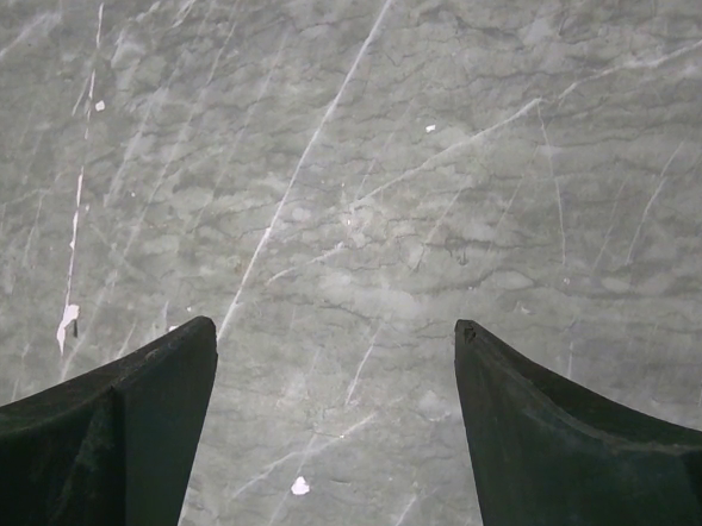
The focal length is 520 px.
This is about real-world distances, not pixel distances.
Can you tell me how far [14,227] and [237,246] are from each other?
0.173 metres

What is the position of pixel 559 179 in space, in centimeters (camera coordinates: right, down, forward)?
(8.5, -3.4, 21.1)

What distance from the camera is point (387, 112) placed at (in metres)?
0.238

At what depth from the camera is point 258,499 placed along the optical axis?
26.2 centimetres

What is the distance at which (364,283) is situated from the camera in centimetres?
24.2

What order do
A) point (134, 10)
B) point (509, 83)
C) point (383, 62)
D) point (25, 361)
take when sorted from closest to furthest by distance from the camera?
point (509, 83) → point (383, 62) → point (134, 10) → point (25, 361)

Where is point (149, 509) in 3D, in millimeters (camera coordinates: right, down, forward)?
(-40, 49, 102)

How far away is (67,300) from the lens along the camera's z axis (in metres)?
0.314

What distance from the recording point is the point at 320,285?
9.86 inches

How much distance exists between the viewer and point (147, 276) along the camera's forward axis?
29.1 centimetres

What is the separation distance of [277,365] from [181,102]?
0.152 metres

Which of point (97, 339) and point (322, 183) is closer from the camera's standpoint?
point (322, 183)

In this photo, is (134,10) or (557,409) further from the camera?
(134,10)

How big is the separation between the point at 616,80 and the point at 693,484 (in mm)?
196

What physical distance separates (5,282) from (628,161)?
365 mm

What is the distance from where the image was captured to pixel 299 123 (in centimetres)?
25.6

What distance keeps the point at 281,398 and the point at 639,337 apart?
16.2cm

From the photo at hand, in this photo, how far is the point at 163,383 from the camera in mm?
109

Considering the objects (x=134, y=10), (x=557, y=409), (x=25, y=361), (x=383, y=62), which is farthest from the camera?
(x=25, y=361)

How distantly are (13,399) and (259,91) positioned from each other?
0.256 meters

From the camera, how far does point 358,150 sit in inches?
9.61

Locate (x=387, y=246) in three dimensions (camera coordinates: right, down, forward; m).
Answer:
(0.017, -0.007, 0.238)
